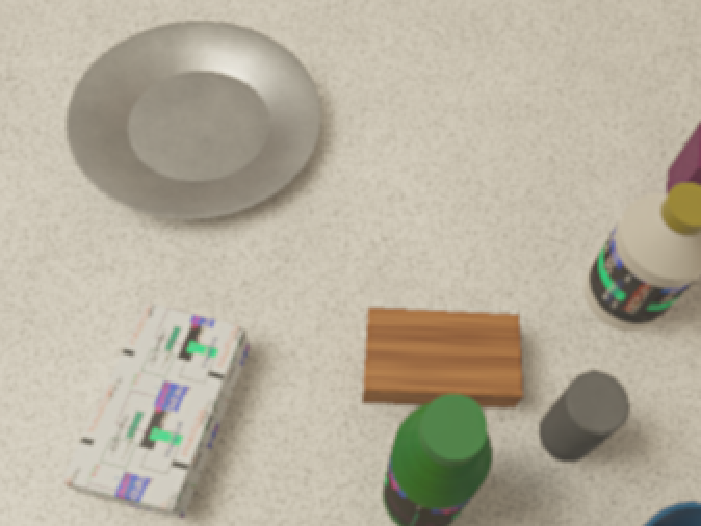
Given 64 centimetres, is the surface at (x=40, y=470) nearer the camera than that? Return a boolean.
true
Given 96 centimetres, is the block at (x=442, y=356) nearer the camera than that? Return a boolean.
true
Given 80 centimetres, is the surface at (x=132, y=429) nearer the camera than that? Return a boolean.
true
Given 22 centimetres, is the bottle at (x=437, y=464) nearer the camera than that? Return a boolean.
false
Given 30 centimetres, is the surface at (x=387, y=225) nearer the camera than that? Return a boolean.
false
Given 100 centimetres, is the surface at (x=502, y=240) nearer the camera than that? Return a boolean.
true
